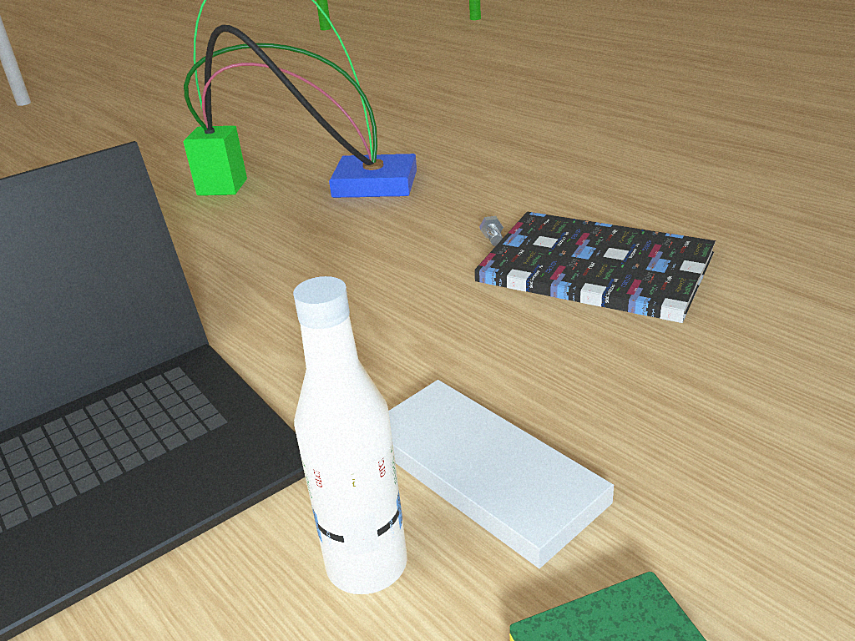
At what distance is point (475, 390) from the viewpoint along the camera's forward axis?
72.8 cm

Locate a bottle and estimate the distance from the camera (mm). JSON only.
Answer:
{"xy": [346, 447], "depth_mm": 473}

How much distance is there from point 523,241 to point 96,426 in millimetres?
507

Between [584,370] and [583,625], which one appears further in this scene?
[584,370]

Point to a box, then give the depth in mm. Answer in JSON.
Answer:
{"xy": [496, 471], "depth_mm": 608}

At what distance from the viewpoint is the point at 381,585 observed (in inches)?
21.52

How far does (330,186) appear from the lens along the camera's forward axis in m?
1.104

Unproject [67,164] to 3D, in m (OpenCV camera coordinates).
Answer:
(-0.322, -0.139, 0.699)

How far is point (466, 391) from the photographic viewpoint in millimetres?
727

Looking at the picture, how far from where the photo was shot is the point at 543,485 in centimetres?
59.3

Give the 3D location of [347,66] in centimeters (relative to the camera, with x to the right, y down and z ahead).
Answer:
(-17.1, -54.7, 168.5)

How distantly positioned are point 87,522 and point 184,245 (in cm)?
48.9

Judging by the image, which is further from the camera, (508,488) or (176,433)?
(176,433)

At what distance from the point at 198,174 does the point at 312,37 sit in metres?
0.924

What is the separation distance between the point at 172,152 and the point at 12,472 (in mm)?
779

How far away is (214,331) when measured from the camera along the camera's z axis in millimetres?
844

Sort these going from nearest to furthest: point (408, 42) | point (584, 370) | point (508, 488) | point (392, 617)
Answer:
point (392, 617) < point (508, 488) < point (584, 370) < point (408, 42)

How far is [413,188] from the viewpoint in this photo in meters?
1.123

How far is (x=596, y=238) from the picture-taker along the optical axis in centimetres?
92.5
